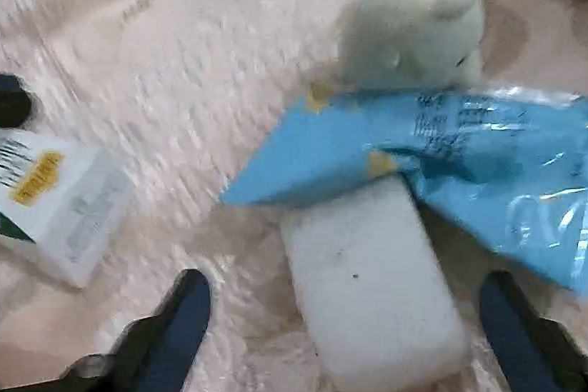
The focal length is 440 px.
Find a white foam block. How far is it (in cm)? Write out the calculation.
Position in the image: (375, 299)
Edges: (304, 318), (438, 266)
Size in the image = √((438 - 304)² + (318 - 266)²) = 144 px
True size ≈ 3.8 cm
Distance from the camera = focal length × true size / size in the image = 440 × 3.8 / 144 = 11.6 cm
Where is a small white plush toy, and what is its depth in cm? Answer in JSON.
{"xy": [414, 31], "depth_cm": 14.3}
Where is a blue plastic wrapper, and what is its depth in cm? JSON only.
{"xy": [518, 167], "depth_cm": 12.2}
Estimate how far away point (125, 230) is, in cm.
16.7
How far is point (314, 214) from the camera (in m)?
0.130
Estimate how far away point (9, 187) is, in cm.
13.6
